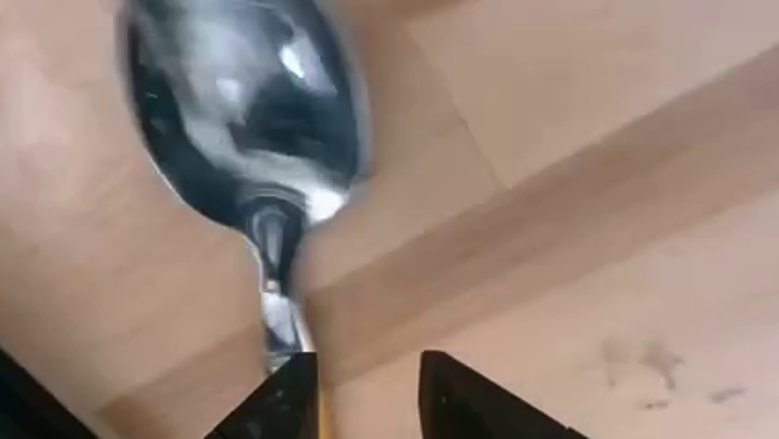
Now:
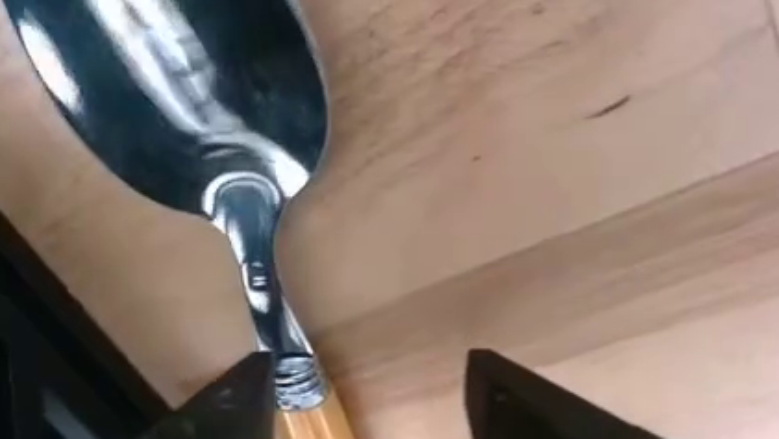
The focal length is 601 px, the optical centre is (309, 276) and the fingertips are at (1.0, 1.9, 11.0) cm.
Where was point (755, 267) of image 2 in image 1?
[491, 287]
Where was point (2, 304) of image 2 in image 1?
out of view
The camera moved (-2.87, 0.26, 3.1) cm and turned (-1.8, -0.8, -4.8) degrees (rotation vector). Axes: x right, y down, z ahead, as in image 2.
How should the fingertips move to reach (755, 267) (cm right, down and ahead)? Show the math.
Same point in image 1: (491, 287)
Lens distortion: small
Corrected for the turn = (491, 287) rotated by (1.8, 0.8, 4.8) degrees = (499, 284)
Disparity in x = 499 − 755 = -256 px
Pixels from centre = 499 − 309 = 190 px
Depth = (focal length × move right − pixels from centre × move ahead) / disparity = (601 × (-2.87) − 190 × 3.1) / (-256) = (-1724.87 − 589) / (-256) = -2313.87 / (-256) = 9.0 cm
Right of the camera = (x − centre x) × depth / focal length = (755 − 309) × 9.0 / 601 = 6.7 cm
Down from the camera = (y − centre y) × depth / focal length = (267 − 276) × 9.0 / 601 = -0.1 cm
From the fingertips = (right, down, depth) − fingertips = (6.7, -0.1, 9.0) − (1.0, 1.9, 11.0) = (5.7, -2.0, -2.0) cm
Between the fingers? no
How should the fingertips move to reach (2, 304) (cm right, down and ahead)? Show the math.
Same point in image 1: out of view, so can't triangulate
Depth ≈ 11.1 cm
Right of the camera = (x − centre x) × depth / focal length = (2 − 309) × 11.1 / 601 = -5.7 cm
Down from the camera = (y − centre y) × depth / focal length = (304 − 276) × 11.1 / 601 = 0.5 cm
From the fingertips = (right, down, depth) − fingertips = (-5.7, 0.5, 11.1) − (1.0, 1.9, 11.0) = (-6.7, -1.4, 0.1) cm
Between the fingers? no
